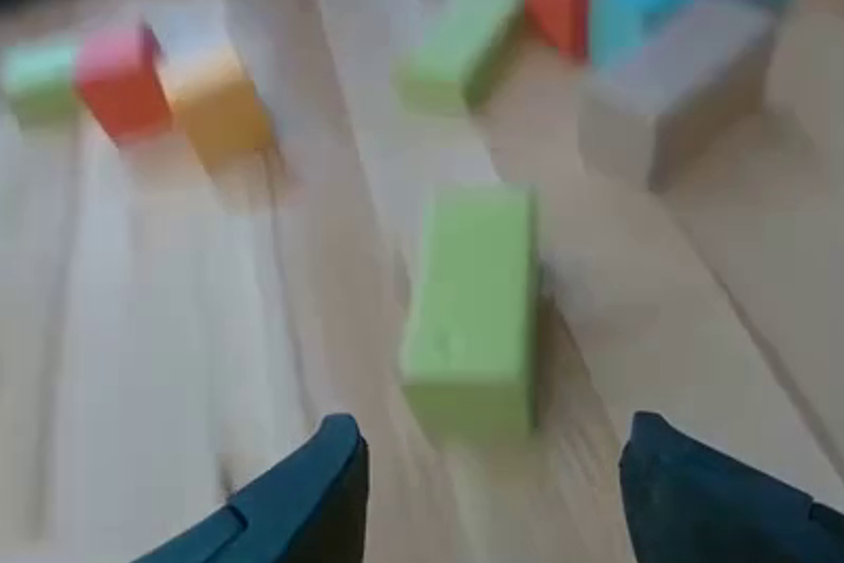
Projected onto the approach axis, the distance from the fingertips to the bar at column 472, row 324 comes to 2.3 in.
